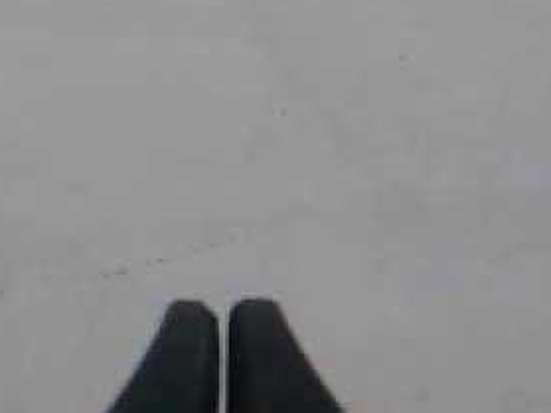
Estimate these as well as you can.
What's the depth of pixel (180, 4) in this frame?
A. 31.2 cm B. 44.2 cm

B

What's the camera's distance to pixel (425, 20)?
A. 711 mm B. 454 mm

B

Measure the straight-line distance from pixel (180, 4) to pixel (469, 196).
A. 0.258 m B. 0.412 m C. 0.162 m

C

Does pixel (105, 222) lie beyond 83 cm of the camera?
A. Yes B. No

B

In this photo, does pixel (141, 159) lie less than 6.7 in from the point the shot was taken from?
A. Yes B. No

B

